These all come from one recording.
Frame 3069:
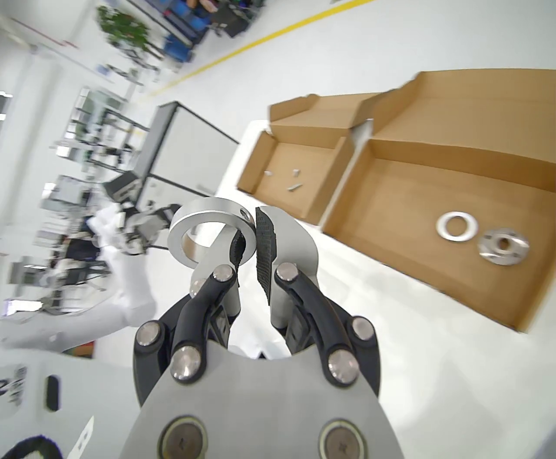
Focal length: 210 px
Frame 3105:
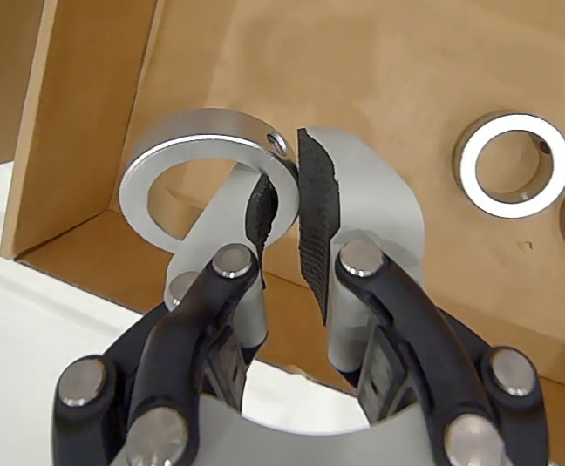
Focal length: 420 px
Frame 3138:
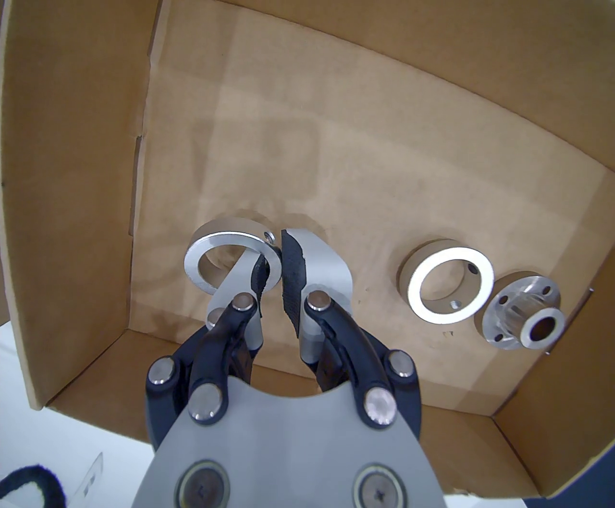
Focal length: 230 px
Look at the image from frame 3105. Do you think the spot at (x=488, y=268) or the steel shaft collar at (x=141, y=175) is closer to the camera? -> The steel shaft collar at (x=141, y=175).
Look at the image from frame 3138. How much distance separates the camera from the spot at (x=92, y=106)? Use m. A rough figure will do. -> 0.1 m.
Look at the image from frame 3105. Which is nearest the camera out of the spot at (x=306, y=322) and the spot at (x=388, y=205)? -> The spot at (x=388, y=205).
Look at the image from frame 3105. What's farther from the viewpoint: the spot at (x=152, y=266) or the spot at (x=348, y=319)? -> The spot at (x=152, y=266).
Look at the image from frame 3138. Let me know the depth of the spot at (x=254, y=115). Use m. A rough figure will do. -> 0.1 m.
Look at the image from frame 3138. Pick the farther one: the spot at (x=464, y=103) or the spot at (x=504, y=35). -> The spot at (x=464, y=103).
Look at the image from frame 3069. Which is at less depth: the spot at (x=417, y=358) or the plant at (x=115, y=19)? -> The spot at (x=417, y=358).
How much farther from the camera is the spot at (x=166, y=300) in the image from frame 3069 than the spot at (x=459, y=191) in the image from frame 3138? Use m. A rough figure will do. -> 2.4 m.
